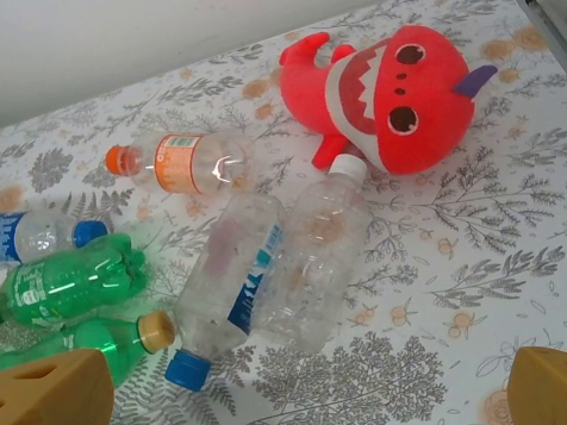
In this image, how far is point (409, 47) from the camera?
37.2 cm

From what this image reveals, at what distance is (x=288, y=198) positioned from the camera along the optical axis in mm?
450

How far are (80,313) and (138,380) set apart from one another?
7.9 cm

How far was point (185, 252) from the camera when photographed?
0.454 metres

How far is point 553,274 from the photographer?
0.345 metres

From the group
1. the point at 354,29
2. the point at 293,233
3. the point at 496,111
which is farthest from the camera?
the point at 354,29

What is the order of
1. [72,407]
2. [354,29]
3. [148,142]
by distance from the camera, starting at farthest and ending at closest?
[354,29] → [148,142] → [72,407]

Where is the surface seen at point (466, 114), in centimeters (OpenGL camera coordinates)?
(14.7, 7.9, -36.9)

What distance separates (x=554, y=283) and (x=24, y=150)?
0.603 metres

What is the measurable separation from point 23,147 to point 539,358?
25.68 inches

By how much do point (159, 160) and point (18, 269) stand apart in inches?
6.12

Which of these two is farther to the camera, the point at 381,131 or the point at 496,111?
the point at 496,111

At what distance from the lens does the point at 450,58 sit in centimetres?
36.5

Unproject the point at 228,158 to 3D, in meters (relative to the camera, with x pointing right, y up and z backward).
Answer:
(-0.050, 0.049, -0.431)

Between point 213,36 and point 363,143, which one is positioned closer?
point 363,143

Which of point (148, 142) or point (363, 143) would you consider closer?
point (363, 143)

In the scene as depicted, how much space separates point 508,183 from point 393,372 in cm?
18.6

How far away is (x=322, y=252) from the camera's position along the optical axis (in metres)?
0.383

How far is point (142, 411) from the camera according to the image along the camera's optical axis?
38.9 centimetres

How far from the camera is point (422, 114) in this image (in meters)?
0.357

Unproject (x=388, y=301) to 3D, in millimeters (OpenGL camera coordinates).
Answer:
(84, -71, -373)

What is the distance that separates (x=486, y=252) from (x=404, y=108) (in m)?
0.133

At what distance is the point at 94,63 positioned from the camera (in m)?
0.631
